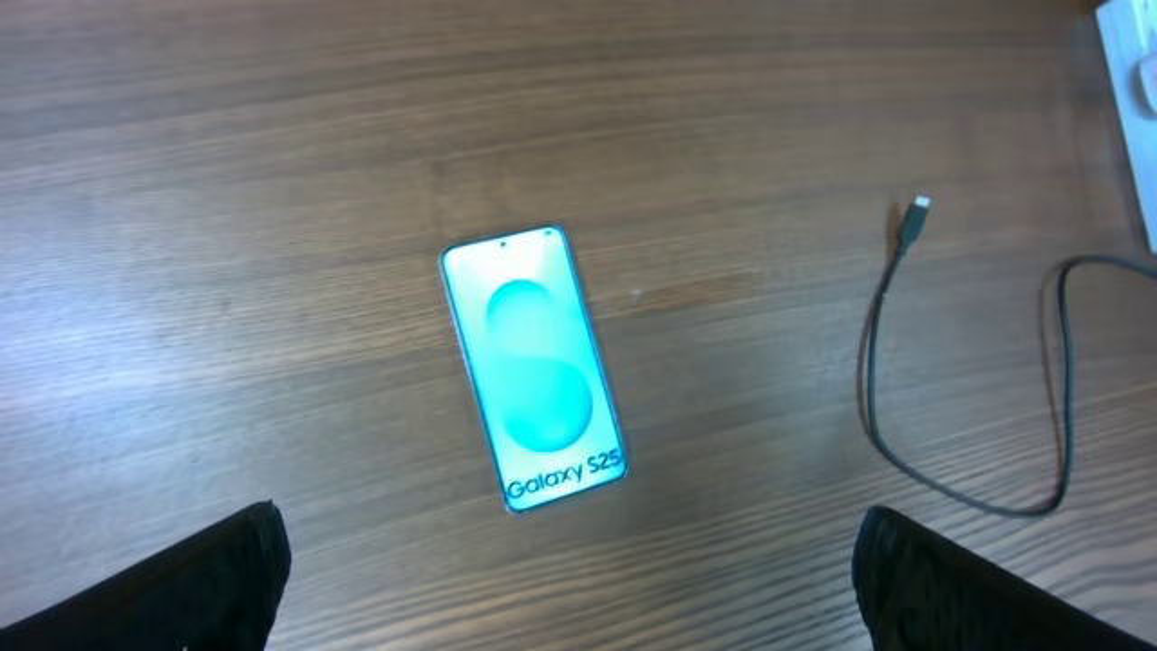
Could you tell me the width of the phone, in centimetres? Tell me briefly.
The real width of the phone is roughly 7.1 centimeters.

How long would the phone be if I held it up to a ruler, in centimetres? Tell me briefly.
Tip to tip, the phone measures about 14.3 centimeters.

